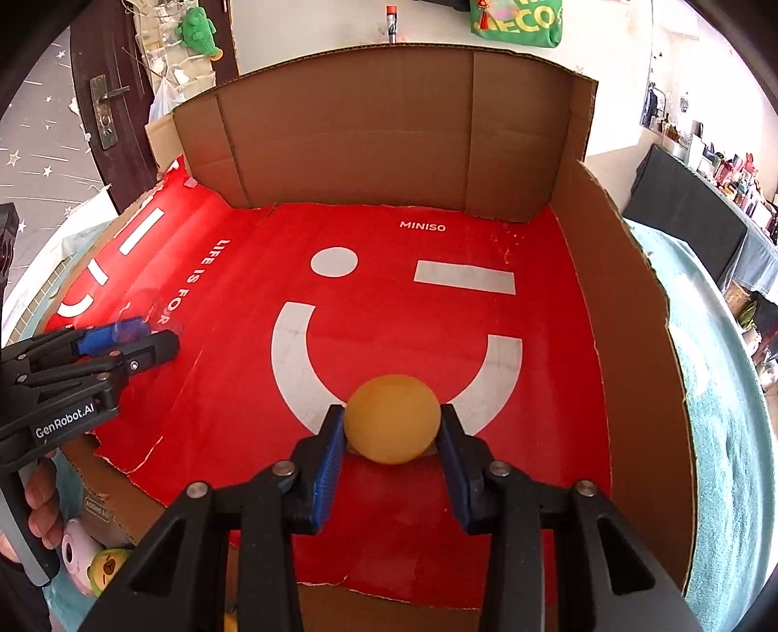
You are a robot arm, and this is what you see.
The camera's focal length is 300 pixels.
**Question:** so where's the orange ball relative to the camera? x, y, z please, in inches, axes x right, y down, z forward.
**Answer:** (0.0, 1.2, 4.3)

